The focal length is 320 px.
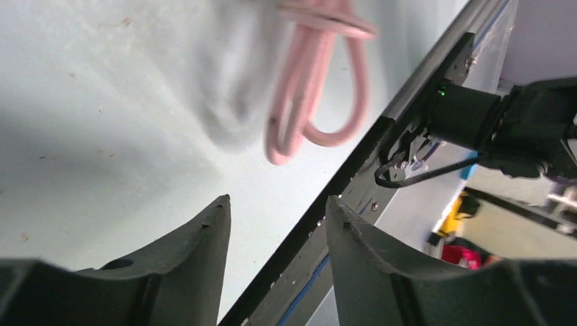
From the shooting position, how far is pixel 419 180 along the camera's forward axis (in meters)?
0.318

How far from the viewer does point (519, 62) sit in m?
0.597

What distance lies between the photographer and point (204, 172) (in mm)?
170

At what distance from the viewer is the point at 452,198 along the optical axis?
78.8 centimetres

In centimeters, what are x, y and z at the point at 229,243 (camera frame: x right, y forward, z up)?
(-3.8, 21.1, -5.3)

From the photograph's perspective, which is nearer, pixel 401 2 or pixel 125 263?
pixel 125 263

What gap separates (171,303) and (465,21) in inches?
16.71

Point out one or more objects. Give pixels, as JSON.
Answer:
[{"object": "pink cord", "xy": [314, 78]}]

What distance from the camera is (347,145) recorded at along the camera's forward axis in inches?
10.94

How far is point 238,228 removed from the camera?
8.35 inches

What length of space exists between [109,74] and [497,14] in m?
0.504

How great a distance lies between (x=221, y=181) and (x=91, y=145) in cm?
7.4

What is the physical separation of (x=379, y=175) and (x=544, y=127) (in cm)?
14.3

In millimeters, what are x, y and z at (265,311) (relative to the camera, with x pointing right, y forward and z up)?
(-20, 282, -130)

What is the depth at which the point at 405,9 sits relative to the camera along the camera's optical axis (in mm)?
262

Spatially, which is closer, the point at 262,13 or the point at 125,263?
the point at 125,263

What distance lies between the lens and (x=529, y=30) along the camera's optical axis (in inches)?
21.54
